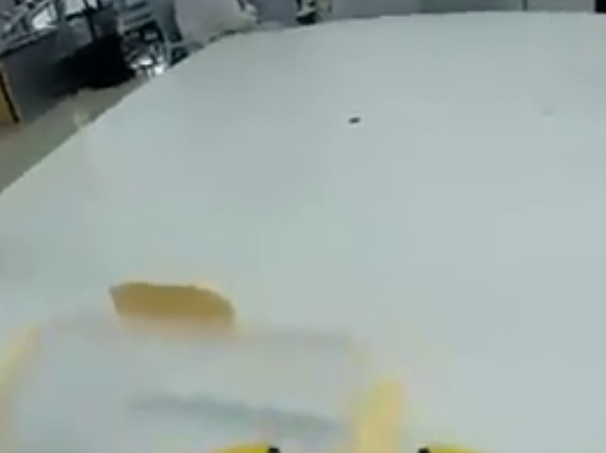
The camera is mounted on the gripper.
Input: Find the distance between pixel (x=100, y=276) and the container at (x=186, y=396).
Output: 16.6 cm.
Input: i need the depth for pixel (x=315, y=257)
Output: 34.4 cm.
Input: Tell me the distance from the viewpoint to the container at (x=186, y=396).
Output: 26.0 cm.
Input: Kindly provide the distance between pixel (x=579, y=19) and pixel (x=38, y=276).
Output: 102.5 cm.
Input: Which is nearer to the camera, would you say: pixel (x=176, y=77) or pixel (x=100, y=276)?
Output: Pixel (x=100, y=276).
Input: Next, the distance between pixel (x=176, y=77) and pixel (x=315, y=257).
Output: 70.6 cm.
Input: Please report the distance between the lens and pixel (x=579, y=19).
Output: 81.8 cm.
